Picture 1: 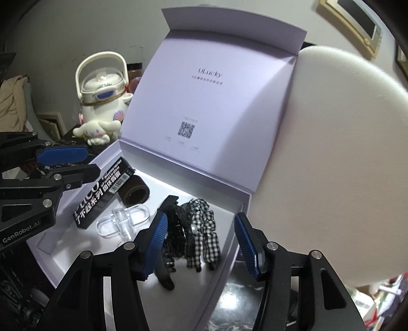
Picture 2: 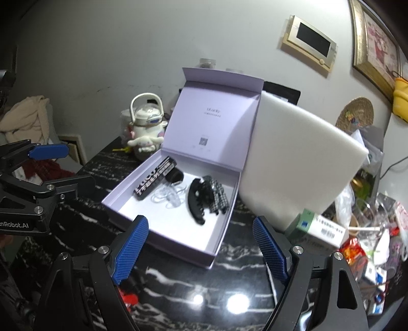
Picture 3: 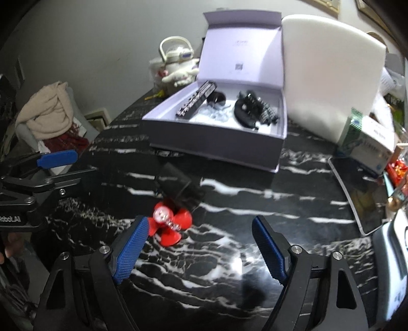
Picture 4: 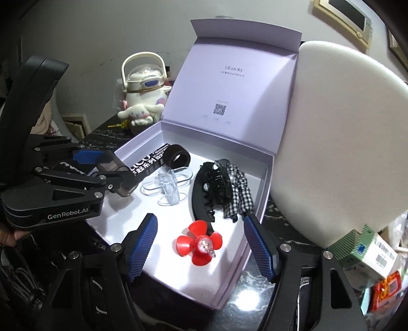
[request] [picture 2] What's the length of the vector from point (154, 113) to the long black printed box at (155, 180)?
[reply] 18.0 cm.
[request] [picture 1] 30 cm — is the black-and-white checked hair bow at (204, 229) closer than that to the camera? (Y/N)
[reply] Y.
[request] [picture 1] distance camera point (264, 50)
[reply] 16.4 cm.
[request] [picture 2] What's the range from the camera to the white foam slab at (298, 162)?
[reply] 23.2 cm.
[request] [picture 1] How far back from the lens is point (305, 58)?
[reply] 12.1 cm.
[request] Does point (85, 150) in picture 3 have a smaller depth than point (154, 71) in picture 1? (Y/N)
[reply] N.
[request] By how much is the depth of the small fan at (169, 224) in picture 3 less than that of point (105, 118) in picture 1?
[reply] 5.5 cm.
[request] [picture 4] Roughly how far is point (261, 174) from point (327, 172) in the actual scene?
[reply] 12.2 cm.
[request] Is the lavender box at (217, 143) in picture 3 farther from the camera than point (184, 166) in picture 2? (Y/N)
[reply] N.
